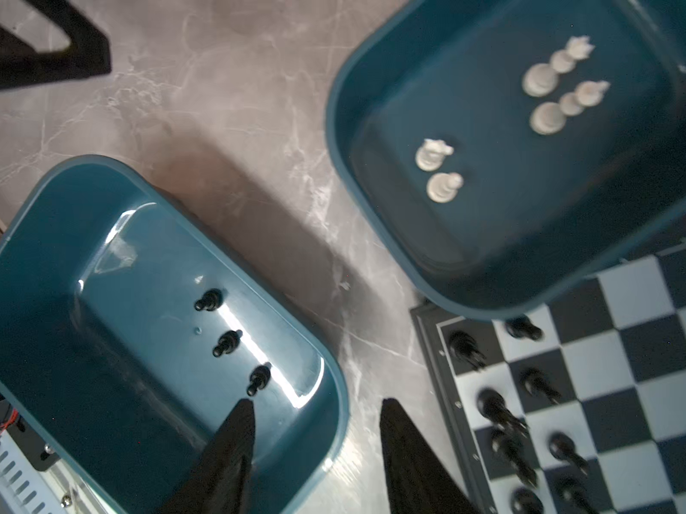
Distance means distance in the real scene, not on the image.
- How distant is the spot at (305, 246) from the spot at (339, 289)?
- 4.2cm.
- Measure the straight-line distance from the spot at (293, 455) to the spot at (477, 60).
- 30.0cm.
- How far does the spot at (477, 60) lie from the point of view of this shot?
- 21.7cm.
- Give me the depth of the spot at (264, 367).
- 23.2cm.
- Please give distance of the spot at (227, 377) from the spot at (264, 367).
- 3.2cm.
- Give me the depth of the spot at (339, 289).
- 23.1cm.
